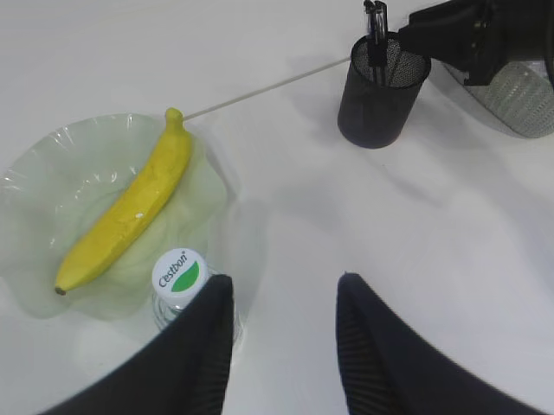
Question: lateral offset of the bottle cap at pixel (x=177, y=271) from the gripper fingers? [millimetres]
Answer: Left 61 millimetres

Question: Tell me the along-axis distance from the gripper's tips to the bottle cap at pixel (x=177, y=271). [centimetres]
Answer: 11.3 centimetres

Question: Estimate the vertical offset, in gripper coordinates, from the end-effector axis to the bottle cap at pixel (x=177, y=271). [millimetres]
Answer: Down 58 millimetres

